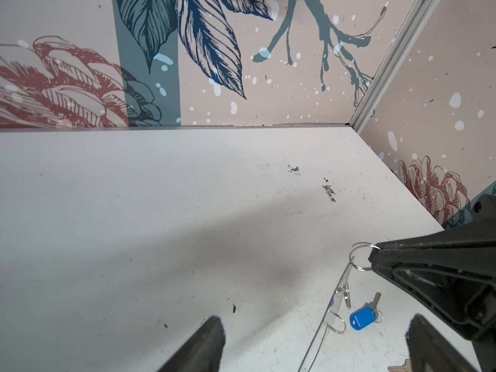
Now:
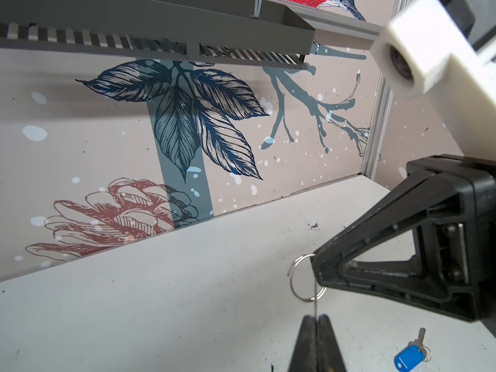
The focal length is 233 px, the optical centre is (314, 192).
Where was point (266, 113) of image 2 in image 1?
[269, 16]
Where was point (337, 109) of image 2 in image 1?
[349, 42]
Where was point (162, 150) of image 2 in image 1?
[121, 16]
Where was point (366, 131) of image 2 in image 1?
[369, 81]
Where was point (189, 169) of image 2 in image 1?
[157, 57]
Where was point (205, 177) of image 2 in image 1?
[177, 73]
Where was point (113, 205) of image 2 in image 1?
[41, 72]
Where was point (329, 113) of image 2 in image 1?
[339, 45]
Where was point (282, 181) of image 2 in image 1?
[267, 107]
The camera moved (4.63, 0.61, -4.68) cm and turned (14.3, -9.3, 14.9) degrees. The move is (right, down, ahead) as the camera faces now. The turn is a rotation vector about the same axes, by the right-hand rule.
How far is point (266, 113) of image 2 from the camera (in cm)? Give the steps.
Same point in image 1: (269, 16)
Lens distortion: small, but non-square pixels can throw off triangulation
Estimated depth ≈ 58.1 cm
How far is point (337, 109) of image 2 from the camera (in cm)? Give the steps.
Same point in image 1: (349, 42)
Lens distortion: small, but non-square pixels can throw off triangulation
Estimated depth ≈ 71.4 cm
